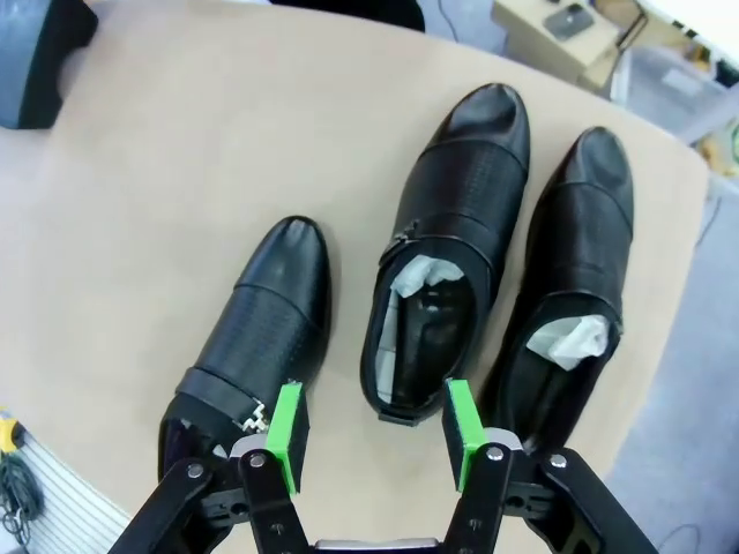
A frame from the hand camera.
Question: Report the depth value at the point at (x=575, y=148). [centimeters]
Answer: approx. 29.5cm

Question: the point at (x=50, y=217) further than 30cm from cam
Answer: yep

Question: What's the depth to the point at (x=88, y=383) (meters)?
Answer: approx. 0.396m

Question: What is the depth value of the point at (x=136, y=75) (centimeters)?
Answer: approx. 38.7cm

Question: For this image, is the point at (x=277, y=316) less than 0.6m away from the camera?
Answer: yep

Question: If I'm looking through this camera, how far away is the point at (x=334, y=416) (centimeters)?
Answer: approx. 35.2cm

